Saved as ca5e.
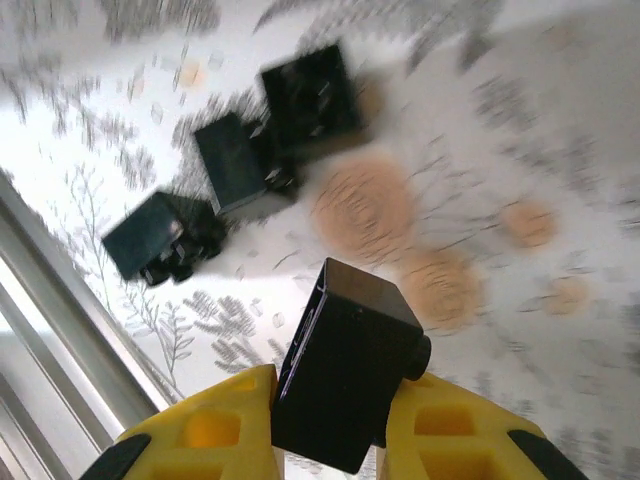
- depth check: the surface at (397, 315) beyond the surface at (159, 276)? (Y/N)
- N
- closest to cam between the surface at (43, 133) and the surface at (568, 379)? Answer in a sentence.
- That's the surface at (568, 379).
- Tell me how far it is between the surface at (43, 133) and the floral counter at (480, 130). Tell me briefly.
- 0.197 m or so.
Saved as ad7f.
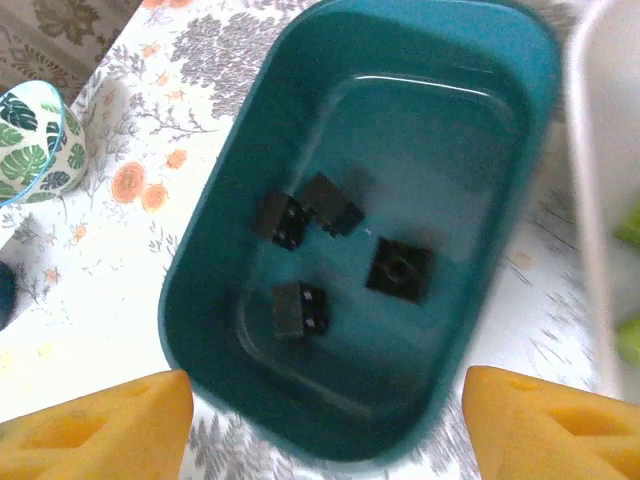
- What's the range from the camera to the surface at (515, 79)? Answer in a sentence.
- It's roughly 0.217 m from the lens.
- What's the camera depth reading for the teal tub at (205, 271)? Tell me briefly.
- 0.244 m or so.
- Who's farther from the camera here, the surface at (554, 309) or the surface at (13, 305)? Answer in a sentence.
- The surface at (13, 305) is the more distant one.
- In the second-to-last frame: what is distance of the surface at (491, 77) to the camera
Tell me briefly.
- 0.140 m or so.
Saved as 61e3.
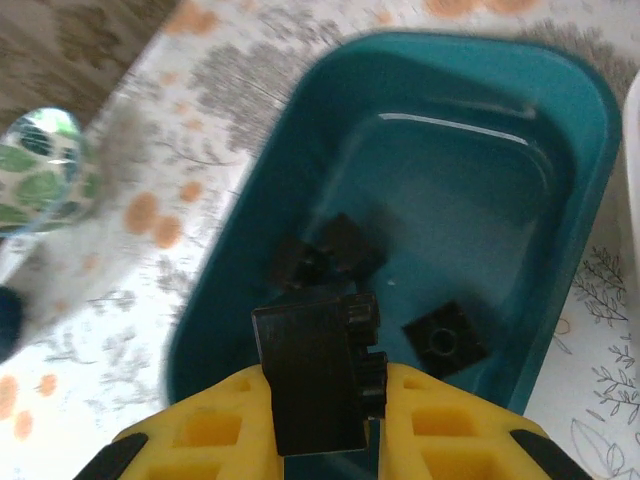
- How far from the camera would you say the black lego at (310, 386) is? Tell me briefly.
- 0.078 m from the camera.
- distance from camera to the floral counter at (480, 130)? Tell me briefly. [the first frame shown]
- Close to 0.140 m.
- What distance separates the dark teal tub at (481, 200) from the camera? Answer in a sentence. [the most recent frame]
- The depth is 0.229 m.
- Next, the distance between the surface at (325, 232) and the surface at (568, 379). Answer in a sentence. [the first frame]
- I'd say 0.099 m.
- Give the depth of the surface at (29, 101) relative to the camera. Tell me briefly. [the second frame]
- Estimated at 0.365 m.
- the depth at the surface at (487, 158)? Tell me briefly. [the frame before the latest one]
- 0.236 m from the camera.
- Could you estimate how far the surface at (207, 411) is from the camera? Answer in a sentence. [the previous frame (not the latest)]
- I'd say 0.268 m.
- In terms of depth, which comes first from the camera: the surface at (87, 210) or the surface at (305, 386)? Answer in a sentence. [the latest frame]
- The surface at (305, 386) is nearer the lens.
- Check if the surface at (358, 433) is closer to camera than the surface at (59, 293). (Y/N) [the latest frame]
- Y
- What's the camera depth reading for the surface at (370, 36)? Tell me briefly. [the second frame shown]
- Roughly 0.246 m from the viewpoint.
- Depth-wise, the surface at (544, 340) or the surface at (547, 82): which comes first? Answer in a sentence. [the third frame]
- The surface at (544, 340) is closest.
